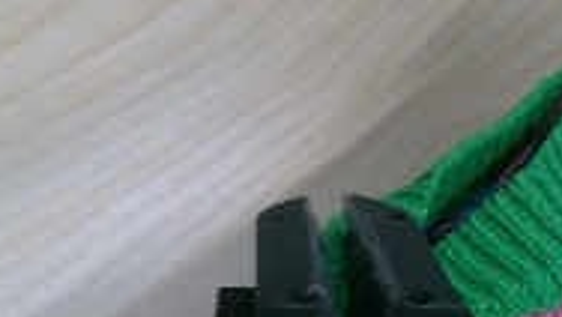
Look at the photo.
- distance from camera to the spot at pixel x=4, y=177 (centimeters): 15.6
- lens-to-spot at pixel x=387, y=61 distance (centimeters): 22.5
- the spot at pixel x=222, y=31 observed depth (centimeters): 20.8
